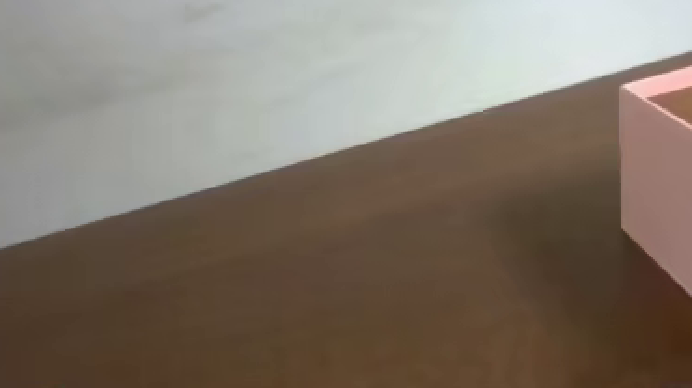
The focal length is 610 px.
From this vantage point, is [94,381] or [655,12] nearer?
[94,381]

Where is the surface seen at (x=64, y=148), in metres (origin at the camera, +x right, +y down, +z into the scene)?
(-0.276, -0.044, 0.602)

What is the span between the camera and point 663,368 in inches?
11.83

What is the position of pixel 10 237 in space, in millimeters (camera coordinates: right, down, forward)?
(-348, 46, 634)

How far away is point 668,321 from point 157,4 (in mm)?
484

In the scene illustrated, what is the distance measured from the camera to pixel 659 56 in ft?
2.11

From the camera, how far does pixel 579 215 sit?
1.424ft

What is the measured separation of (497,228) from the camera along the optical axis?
0.45m

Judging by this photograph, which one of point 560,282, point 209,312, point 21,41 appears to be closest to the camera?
point 560,282

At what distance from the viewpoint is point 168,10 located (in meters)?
0.56

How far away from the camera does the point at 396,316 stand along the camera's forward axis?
38.9cm

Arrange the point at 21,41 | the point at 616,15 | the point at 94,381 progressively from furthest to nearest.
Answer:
the point at 616,15 > the point at 21,41 > the point at 94,381

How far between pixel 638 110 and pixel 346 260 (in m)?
0.23

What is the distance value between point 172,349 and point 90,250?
0.21m

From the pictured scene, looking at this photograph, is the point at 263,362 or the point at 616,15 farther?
the point at 616,15

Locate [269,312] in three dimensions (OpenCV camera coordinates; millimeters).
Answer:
(-54, 84, 427)

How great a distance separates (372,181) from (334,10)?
16.8 cm

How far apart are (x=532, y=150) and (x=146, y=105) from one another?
14.48 inches

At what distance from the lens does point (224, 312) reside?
438 millimetres

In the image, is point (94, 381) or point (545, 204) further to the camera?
point (545, 204)

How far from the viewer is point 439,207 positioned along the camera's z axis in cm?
49.3

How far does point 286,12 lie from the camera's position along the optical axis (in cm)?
57.5

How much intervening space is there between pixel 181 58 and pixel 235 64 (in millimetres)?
50
